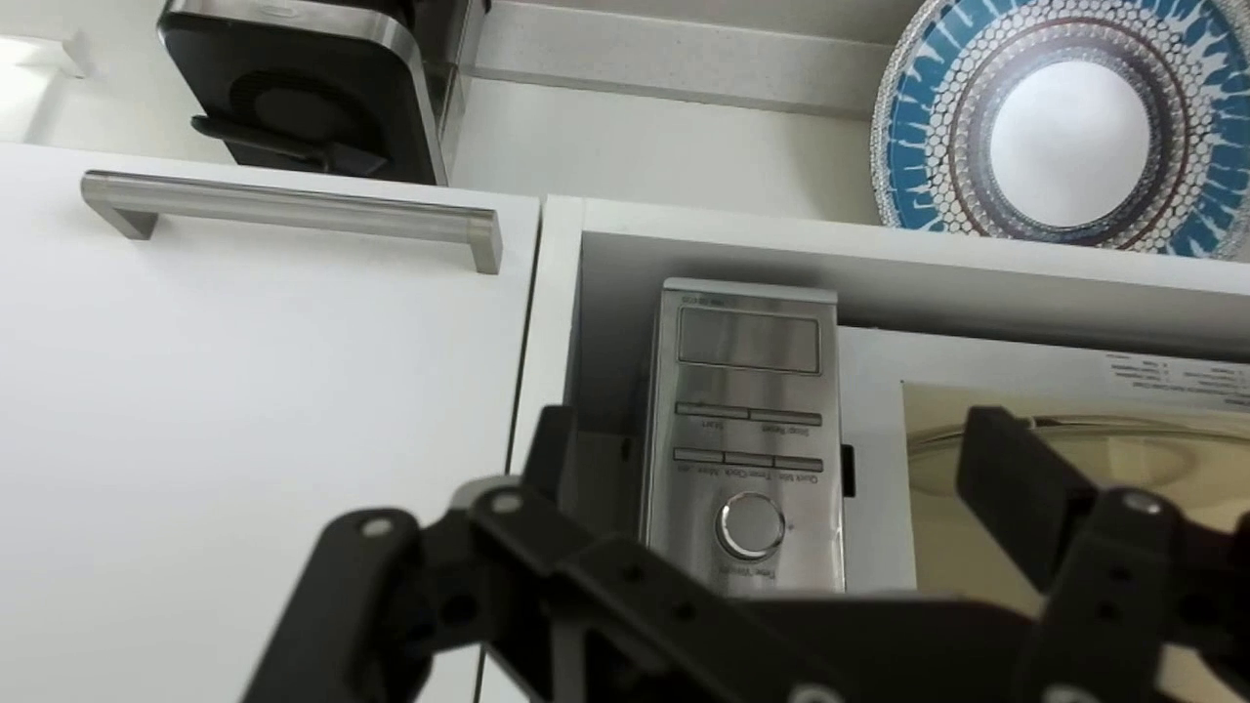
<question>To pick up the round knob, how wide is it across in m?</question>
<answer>about 0.03 m</answer>
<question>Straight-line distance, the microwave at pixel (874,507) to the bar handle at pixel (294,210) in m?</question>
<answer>about 0.30 m</answer>
